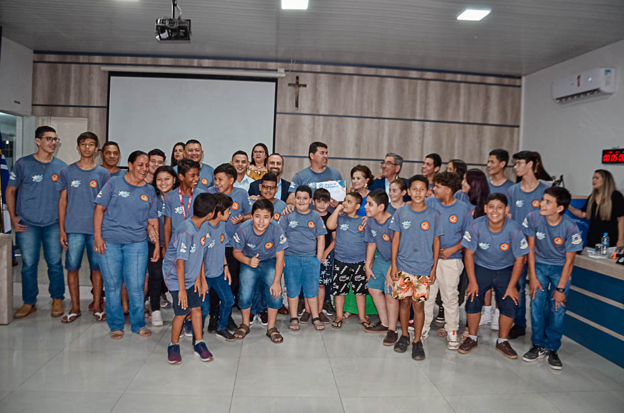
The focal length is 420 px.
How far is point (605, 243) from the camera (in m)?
3.602
